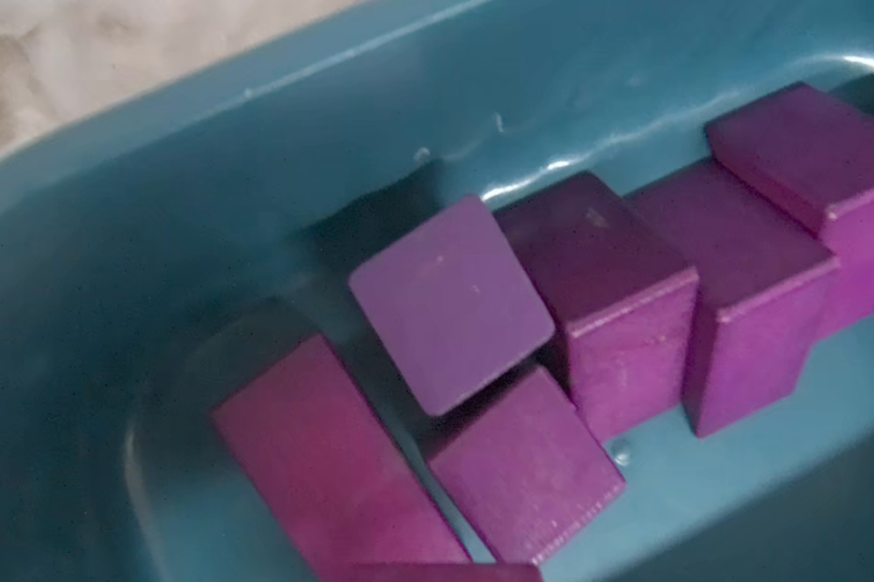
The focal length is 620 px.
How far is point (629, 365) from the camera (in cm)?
12.5
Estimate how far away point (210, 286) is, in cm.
12.2
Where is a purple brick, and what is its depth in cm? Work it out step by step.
Location: (453, 306)
Endpoints: (410, 234), (496, 378)
Size in the image = sqrt((496 - 410)**2 + (378 - 234)**2) = 168 px
True size ~ 2.9 cm
Distance from the camera = focal length * true size / size in the image = 620 * 2.9 / 168 = 10.7 cm
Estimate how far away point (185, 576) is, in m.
0.13
